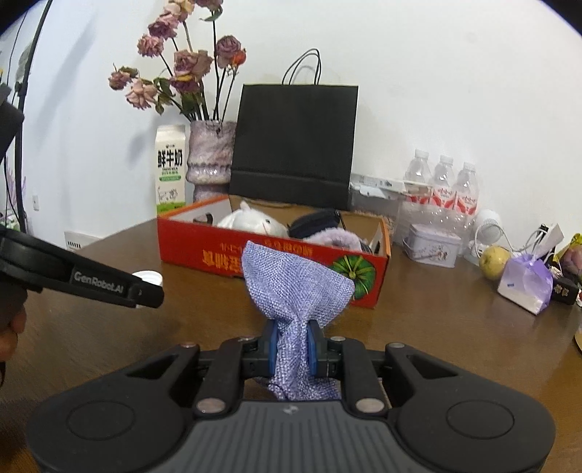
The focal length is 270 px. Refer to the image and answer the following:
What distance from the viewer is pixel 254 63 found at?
552 mm

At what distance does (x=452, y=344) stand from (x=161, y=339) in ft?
1.01

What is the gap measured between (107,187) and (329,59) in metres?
0.85

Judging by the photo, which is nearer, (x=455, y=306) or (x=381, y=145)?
(x=455, y=306)

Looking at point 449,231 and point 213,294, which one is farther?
point 449,231

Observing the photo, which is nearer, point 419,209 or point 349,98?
point 349,98

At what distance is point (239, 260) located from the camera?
0.34 m

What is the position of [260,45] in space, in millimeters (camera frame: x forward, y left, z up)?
(529, 81, 561)

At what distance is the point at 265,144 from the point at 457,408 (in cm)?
55.5

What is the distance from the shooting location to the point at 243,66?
56.0cm

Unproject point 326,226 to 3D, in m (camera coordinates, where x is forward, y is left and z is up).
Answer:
(0.349, -0.045, 0.047)

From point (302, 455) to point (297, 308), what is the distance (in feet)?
0.34

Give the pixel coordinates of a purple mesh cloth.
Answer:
(295, 287)

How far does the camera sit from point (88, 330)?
217 mm

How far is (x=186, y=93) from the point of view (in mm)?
506

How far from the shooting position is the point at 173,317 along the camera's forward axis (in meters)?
0.27

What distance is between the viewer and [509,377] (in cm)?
19.7

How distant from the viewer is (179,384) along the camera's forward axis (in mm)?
66
